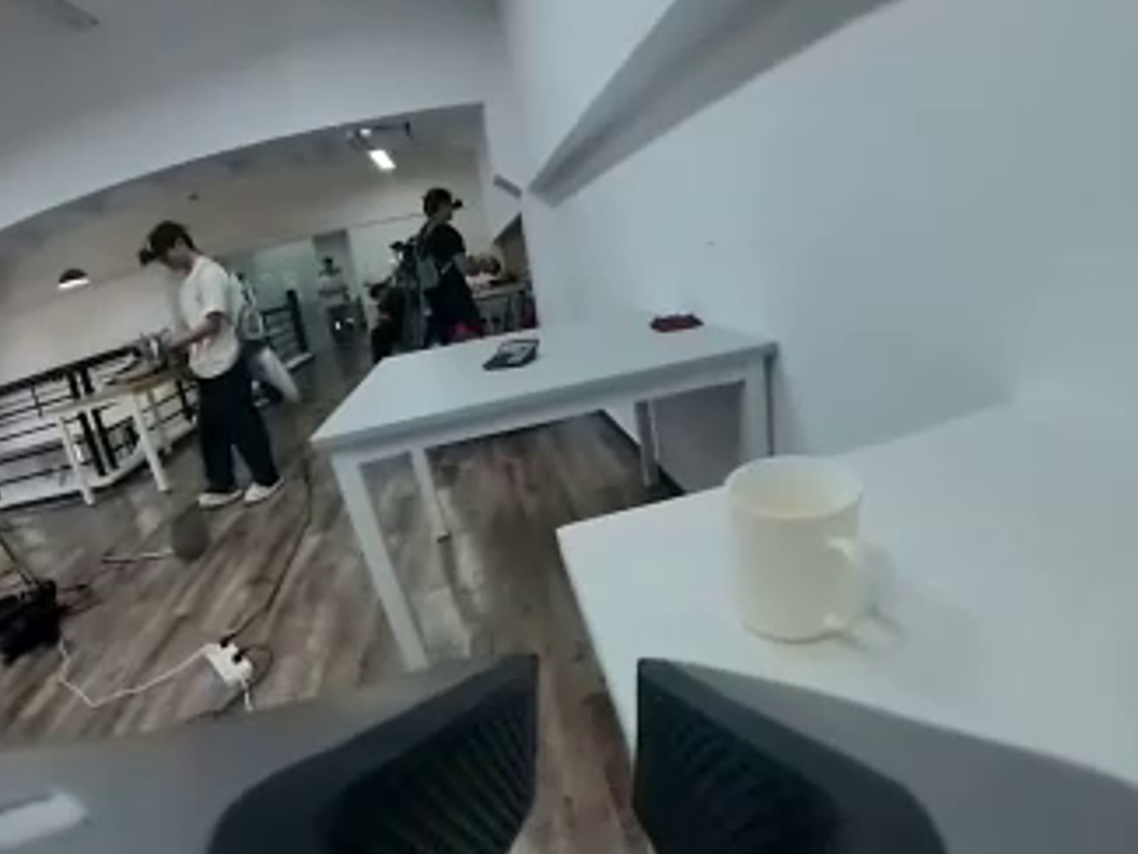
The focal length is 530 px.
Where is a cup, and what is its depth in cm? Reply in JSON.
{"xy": [796, 547], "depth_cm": 28.1}
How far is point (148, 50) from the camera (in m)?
2.531
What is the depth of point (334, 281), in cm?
436.4
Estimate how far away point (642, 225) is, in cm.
177.7
